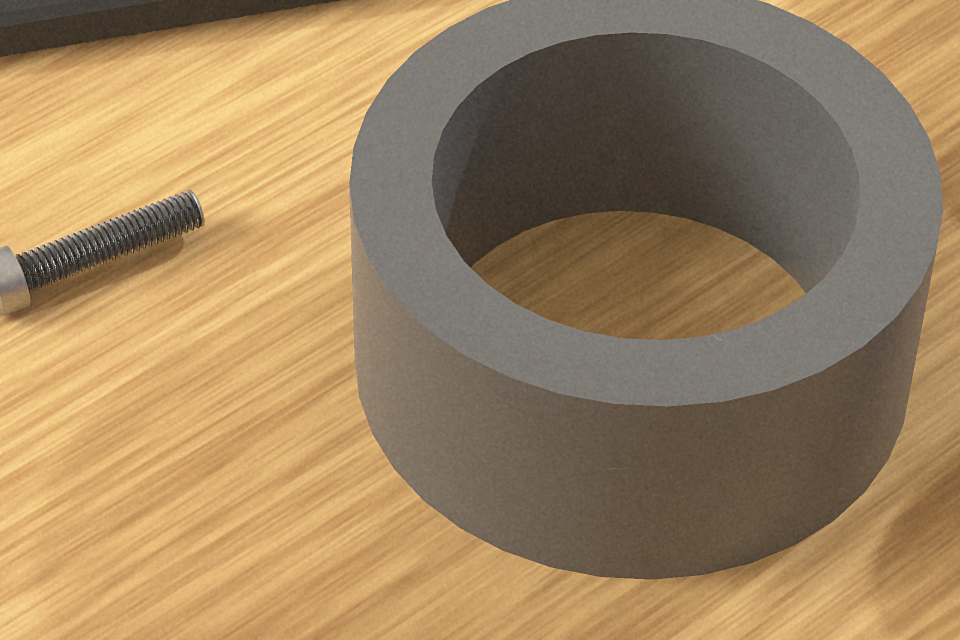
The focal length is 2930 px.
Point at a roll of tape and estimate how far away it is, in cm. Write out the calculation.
Pixel: (625, 412)
Edge pixels: (352, 290), (928, 290)
Size in the image = 928 - 352 = 576 px
Actual size ≈ 10.2 cm
Distance from the camera = focal length × actual size / size in the image = 2930 × 10.2 / 576 = 51.9 cm
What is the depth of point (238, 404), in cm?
54.7
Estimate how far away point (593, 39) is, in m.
0.55
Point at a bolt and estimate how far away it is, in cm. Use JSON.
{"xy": [94, 247], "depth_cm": 56.2}
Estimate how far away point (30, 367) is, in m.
0.55
